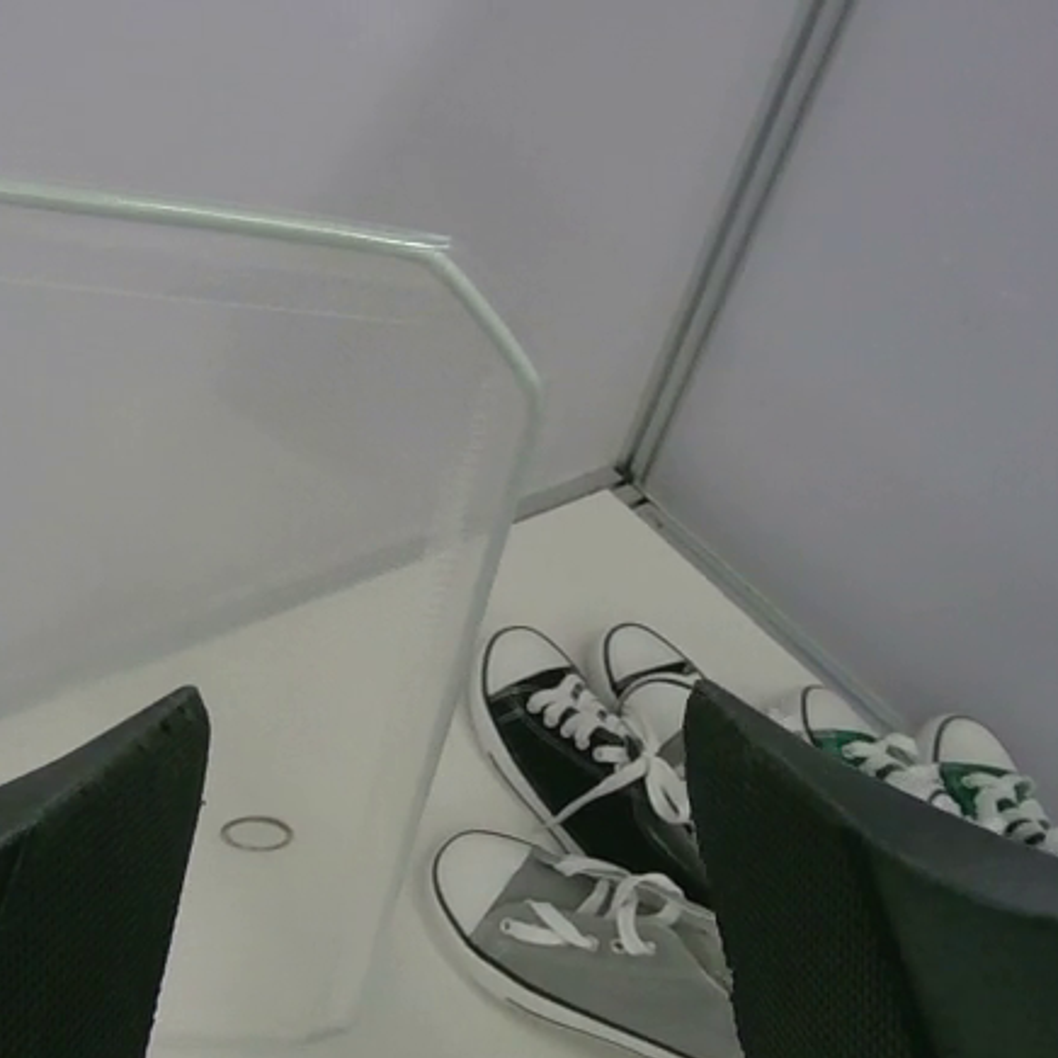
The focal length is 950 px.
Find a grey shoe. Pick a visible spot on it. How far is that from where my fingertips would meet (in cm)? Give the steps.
Where the fingertips would meet: pixel (437, 705), depth ≈ 14.9 cm
Grey shoe: pixel (605, 952), depth ≈ 51.5 cm
Ahead = object depth − fingertip depth = 51.5 − 14.9 = 36.6 cm
Right of the fingertips ≈ 8.7 cm
Down from the fingertips ≈ 18.1 cm
Straight-line distance = √(ahead² + right² + down²) = √(36.6² + 8.7² + 18.1²) = 41.7 cm
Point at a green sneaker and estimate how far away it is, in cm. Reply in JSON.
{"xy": [814, 714], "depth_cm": 69.1}
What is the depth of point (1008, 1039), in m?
0.06
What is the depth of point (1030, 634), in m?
0.73
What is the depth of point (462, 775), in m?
0.66
